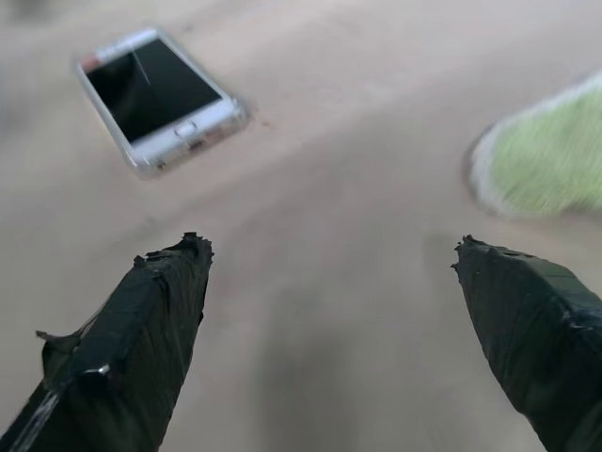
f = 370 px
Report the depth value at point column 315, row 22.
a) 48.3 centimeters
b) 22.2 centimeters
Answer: b
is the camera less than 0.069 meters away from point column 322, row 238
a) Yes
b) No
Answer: b
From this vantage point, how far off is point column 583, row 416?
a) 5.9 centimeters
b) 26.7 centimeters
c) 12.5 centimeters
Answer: a
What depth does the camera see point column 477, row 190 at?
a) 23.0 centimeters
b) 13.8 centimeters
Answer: b
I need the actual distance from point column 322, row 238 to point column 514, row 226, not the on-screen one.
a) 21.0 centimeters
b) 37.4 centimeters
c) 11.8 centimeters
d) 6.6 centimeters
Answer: d
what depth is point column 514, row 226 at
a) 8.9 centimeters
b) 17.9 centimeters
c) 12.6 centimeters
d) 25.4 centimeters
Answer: c
